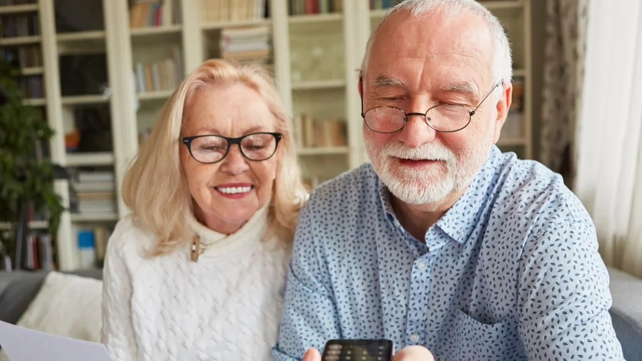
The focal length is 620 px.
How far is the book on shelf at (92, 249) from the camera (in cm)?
391.4
